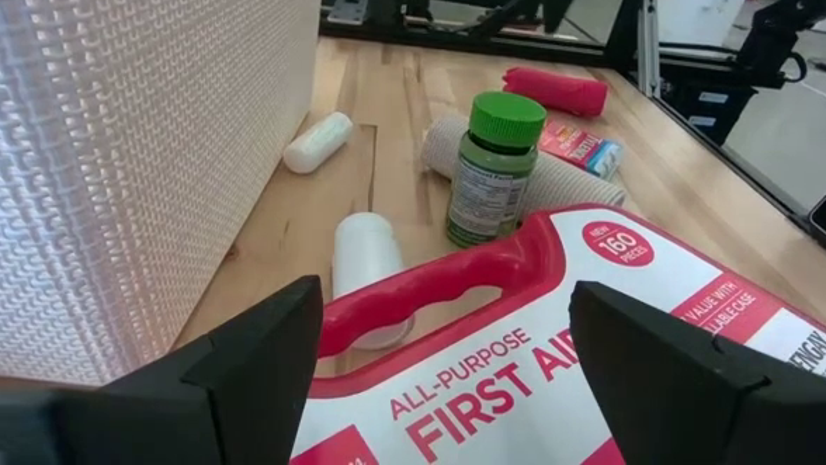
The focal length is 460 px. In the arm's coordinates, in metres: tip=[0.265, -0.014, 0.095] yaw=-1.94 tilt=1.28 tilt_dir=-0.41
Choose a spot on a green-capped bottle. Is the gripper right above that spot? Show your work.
Green-capped bottle: at (496, 153)
Spot straight below the gripper: below the picture
Offset right in the picture ≈ 0.061 m
Offset up in the picture ≈ 0.207 m
Picture right, in the arm's axes = (cos(yaw), sin(yaw)) = (cos(-1.94), sin(-1.94)) = (-0.361, -0.933)
Picture up, in the arm's axes = (-sin(yaw), cos(yaw)) = (0.933, -0.361)
Move = offset right · picture right + offset up · picture up = 0.061 · (-0.361, -0.933) + 0.207 · (0.933, -0.361) = (0.171, -0.132) m
Goal = tip + move = (0.265, -0.014) + (0.171, -0.132) = (0.436, -0.146) m
Distance to move = √(0.171² + (-0.132)²) = 0.216 m
Lined up (within 0.02 m)? 0.216 ≥ 0.02, so no
